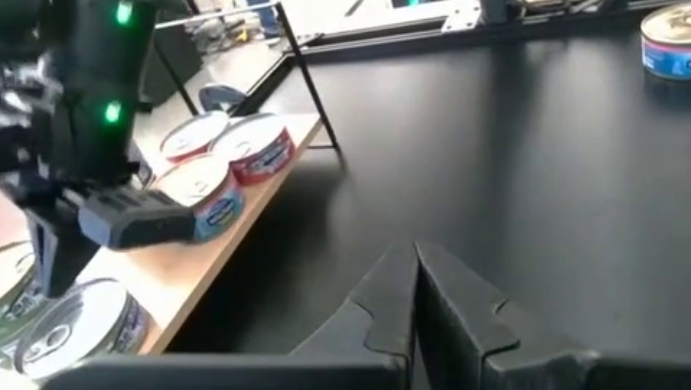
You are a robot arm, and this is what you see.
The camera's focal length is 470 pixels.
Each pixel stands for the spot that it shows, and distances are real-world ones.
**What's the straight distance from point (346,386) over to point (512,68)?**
Estimated: 59.3 centimetres.

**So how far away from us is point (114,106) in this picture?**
Around 28.5 centimetres.

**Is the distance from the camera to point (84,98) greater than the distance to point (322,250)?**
no

